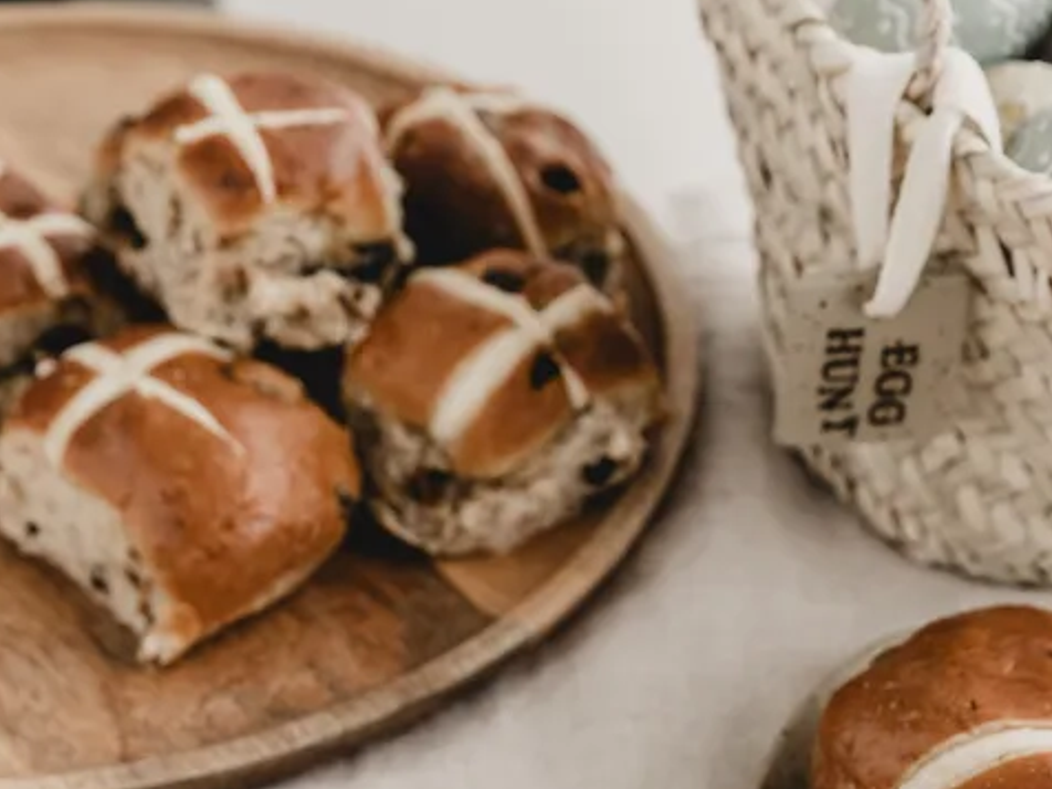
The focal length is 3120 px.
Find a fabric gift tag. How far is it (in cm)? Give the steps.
Location: (871, 359)
Edges: (779, 407), (969, 310)
Apparent span = √((969 − 779)² + (407 − 310)²) = 213 px
Actual span ≈ 4.6 cm
Distance = focal length × actual span / apparent span = 3120 × 4.6 / 213 = 67.4 cm
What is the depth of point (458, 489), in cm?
72.2
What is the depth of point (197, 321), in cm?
73.5
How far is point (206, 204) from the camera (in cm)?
71.4
